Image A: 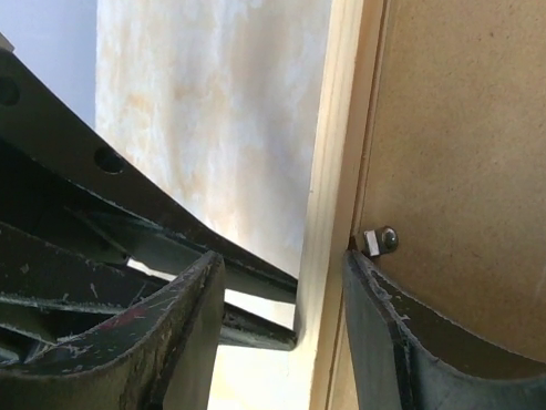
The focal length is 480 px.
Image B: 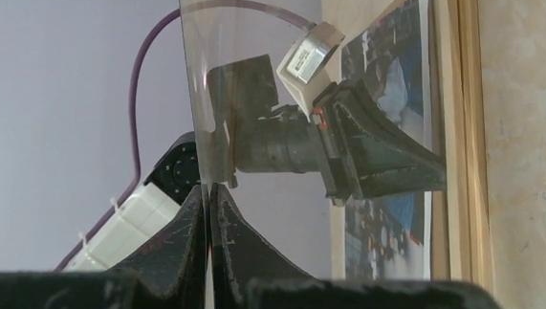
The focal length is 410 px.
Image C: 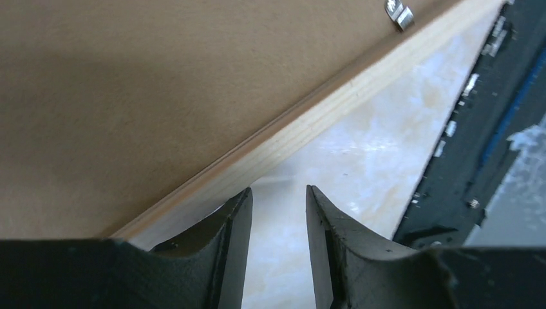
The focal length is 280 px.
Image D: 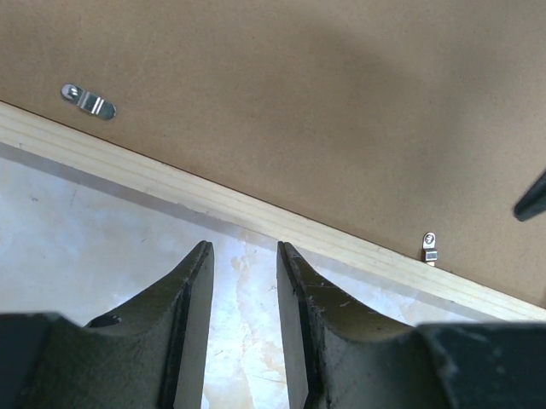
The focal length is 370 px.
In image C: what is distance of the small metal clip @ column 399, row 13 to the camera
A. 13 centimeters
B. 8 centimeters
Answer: A. 13 centimeters
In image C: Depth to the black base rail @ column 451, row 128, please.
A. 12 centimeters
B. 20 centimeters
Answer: B. 20 centimeters
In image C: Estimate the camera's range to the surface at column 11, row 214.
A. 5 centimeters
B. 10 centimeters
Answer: B. 10 centimeters
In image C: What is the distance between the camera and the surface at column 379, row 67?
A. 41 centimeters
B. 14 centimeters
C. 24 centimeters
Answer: B. 14 centimeters
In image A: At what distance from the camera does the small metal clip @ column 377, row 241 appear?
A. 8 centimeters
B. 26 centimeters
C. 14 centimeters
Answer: C. 14 centimeters
